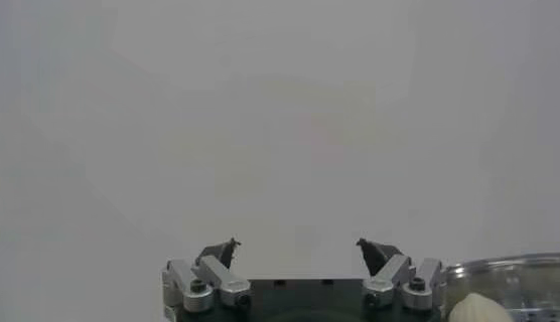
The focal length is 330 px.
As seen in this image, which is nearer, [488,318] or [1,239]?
[488,318]

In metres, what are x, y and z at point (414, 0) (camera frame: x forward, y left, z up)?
(0.647, -0.261, 0.311)

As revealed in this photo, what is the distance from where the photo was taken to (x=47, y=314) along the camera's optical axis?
0.685m

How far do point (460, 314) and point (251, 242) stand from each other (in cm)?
38.3

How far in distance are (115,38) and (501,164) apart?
0.798 metres

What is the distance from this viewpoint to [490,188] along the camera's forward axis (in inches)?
25.06

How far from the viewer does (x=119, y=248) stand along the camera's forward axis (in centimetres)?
67.8

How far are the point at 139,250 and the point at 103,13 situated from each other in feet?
1.567

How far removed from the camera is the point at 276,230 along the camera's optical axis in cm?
66.2

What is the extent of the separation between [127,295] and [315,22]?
26.49 inches

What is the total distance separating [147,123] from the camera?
2.197 ft

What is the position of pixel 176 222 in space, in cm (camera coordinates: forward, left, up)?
(67.3, 21.1, -12.6)

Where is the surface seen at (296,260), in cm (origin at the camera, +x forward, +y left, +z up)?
(65.9, -3.3, -19.9)

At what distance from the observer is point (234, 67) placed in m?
0.662

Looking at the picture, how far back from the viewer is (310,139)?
659 mm

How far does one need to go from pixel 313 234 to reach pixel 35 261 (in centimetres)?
58.4

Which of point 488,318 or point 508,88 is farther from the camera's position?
point 508,88

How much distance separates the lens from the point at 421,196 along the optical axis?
0.644 metres

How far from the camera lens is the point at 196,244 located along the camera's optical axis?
672 mm

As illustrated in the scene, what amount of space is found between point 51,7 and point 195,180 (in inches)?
17.31
